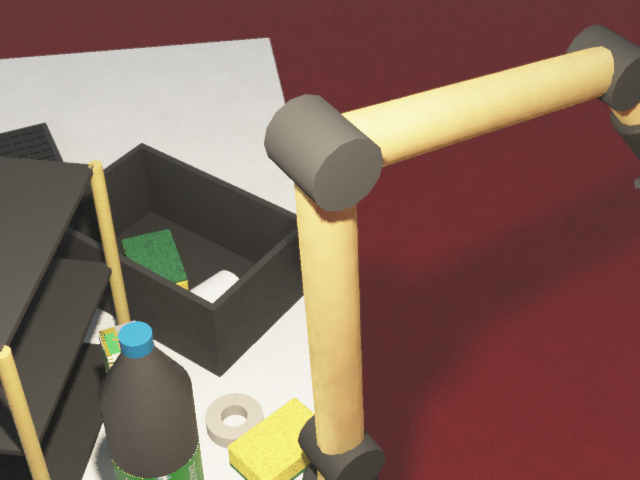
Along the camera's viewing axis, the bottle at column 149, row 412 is 0.89 metres out.
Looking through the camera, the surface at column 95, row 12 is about 3.39 metres away.
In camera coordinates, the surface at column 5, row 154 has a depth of 1.56 metres.
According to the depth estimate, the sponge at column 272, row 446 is 1.12 metres from the camera.
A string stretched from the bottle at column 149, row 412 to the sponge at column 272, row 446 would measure 0.26 metres.
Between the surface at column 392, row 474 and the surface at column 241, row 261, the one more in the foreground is the surface at column 241, row 261.
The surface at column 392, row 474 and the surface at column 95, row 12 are 2.09 metres apart.
